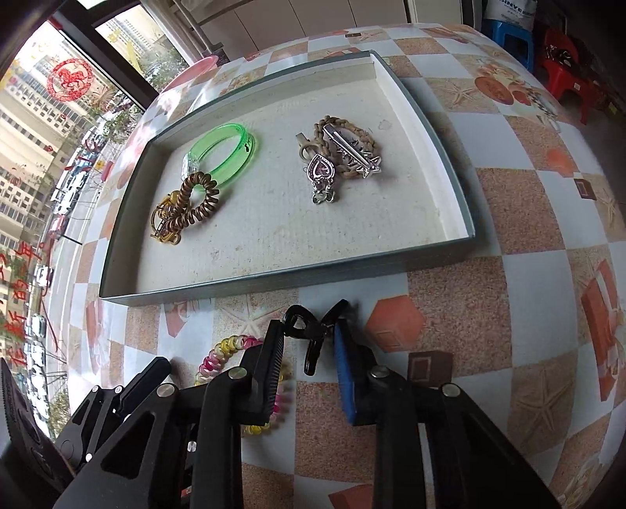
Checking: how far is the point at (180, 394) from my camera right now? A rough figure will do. ~0.07m.
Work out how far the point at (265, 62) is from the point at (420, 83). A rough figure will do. ~0.25m.
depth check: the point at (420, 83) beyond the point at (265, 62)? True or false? False.
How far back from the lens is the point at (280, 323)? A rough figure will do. ~0.12m.
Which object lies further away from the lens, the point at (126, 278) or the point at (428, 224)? The point at (126, 278).
